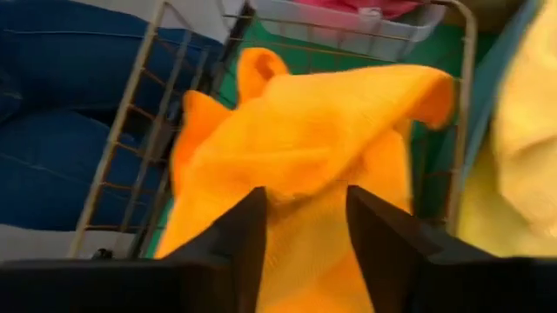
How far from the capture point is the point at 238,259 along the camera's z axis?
0.202ft

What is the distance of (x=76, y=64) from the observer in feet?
1.448

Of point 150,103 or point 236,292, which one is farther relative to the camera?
point 150,103

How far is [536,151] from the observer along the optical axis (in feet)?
0.481

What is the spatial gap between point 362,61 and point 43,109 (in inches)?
19.40

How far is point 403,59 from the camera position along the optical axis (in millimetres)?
297

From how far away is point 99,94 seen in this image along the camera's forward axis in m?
0.461

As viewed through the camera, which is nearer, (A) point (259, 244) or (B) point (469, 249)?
(B) point (469, 249)

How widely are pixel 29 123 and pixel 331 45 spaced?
465 millimetres

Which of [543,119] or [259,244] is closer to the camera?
[259,244]

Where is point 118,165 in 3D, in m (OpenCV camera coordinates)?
(-0.245, 0.014, 0.436)

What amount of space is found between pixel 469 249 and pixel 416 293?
15 millimetres

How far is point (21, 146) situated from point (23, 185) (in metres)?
0.059

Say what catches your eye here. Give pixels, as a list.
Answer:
- wire rectangular basket (130, 113)

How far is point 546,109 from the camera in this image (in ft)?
0.492

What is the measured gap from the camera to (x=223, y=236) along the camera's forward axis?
67 millimetres

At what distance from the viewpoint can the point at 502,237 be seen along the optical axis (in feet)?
0.562

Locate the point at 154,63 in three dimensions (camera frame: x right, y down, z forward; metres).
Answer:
(-0.203, -0.155, 0.467)
